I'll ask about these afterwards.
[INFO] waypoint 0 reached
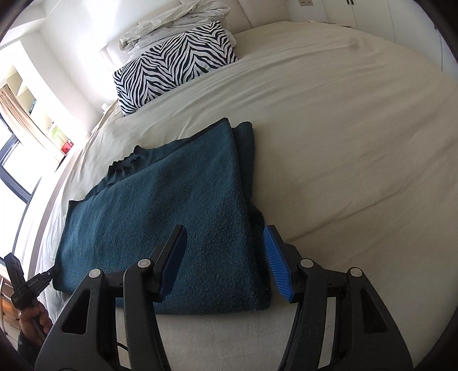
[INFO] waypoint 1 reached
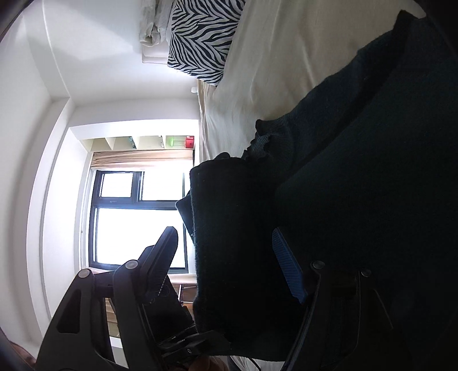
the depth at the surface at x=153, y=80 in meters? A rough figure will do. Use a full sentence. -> Measured from the camera, the surface at x=153, y=80 is 1.82 m away.
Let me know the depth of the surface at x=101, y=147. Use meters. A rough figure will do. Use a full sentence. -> From the viewpoint of this photo, the surface at x=101, y=147 is 2.48 m away.
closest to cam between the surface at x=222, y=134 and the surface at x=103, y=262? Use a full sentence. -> The surface at x=222, y=134 and the surface at x=103, y=262 differ in depth, and the closer of them is the surface at x=222, y=134.
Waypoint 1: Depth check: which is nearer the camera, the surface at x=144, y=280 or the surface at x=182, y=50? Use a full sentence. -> The surface at x=144, y=280 and the surface at x=182, y=50 differ in depth, and the closer of them is the surface at x=144, y=280.
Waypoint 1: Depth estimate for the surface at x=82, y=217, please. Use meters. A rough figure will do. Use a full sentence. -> Relative to the camera, the surface at x=82, y=217 sits at a depth of 2.13 m.
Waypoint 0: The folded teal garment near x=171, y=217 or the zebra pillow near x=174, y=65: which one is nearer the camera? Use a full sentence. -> Between the folded teal garment near x=171, y=217 and the zebra pillow near x=174, y=65, the lens is nearest to the folded teal garment.
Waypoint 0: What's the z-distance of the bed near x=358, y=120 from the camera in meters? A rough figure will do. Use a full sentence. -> By my estimate, the bed near x=358, y=120 is 0.17 m from the camera.
